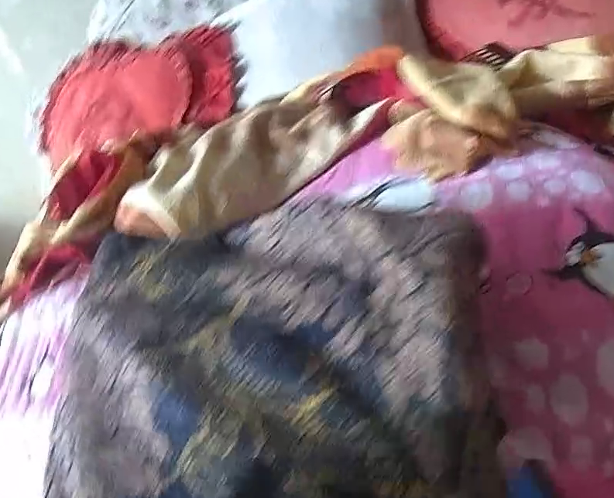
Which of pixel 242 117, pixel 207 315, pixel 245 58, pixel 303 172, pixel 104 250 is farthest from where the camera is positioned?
pixel 245 58

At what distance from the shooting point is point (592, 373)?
17.0 cm

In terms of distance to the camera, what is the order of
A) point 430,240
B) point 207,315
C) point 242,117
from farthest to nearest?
point 242,117 → point 207,315 → point 430,240

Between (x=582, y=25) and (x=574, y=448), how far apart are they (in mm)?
601

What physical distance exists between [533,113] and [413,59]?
4.05 inches

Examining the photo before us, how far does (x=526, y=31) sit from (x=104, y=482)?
687 mm

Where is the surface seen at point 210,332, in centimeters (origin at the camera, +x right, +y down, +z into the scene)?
(-4.1, 3.4, 19.4)

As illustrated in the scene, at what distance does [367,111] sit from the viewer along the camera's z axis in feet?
1.167

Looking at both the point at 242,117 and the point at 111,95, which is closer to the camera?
the point at 242,117

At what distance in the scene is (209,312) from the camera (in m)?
0.203

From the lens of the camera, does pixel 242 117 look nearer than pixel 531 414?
No

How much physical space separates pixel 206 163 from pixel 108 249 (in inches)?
4.03

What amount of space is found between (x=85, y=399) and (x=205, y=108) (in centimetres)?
53.0

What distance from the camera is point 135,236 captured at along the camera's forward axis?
0.269m

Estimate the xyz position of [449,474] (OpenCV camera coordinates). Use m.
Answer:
(0.042, 0.068, 0.128)

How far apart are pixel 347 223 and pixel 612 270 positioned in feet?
0.404

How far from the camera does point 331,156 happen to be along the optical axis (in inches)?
13.55

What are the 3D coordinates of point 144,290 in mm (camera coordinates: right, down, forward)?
(-83, 18, 232)

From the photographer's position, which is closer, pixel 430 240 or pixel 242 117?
pixel 430 240

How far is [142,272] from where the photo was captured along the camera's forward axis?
0.242m

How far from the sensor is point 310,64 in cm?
63.9

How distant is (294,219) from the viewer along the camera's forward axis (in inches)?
8.56

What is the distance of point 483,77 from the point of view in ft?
1.059
